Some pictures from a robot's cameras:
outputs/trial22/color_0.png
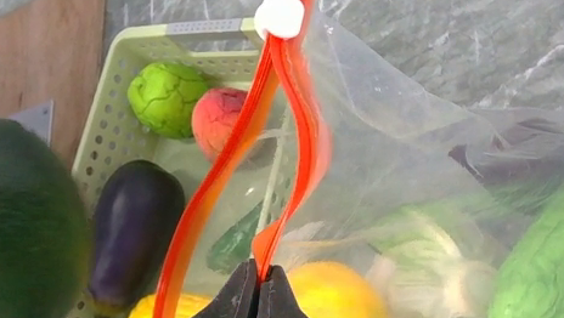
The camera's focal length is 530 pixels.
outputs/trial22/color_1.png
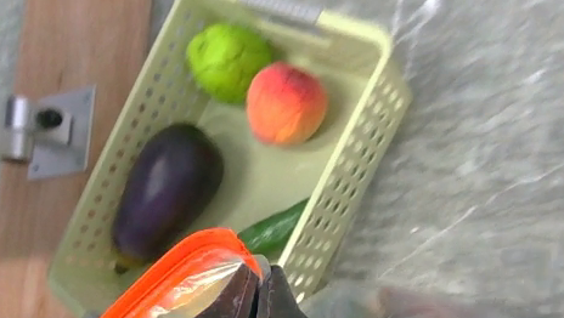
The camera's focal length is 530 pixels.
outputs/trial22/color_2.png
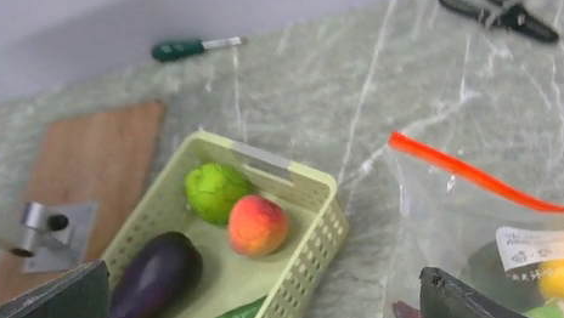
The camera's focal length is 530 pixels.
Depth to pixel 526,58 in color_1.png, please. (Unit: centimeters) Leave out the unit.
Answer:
38.3
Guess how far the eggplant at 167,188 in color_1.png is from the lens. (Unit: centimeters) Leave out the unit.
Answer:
43.2
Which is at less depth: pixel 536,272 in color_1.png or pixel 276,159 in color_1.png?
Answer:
pixel 536,272 in color_1.png
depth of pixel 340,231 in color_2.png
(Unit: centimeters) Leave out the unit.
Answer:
54.2
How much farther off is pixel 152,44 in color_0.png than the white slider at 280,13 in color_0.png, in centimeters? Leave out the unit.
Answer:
30.4
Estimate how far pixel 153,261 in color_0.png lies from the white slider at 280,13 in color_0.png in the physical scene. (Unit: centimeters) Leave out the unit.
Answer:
32.6
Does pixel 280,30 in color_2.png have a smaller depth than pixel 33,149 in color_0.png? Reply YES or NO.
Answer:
NO.
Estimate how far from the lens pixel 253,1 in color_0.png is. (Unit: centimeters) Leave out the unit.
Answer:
53.6
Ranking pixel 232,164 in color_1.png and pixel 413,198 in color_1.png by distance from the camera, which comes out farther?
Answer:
pixel 232,164 in color_1.png
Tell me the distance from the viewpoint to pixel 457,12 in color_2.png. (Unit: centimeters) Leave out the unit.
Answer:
67.9
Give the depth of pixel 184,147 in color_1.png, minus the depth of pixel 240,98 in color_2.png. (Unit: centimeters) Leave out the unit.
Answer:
-30.6
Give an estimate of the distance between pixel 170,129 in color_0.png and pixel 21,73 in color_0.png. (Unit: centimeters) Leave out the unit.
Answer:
32.0
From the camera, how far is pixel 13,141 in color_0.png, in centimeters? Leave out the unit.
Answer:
14.3
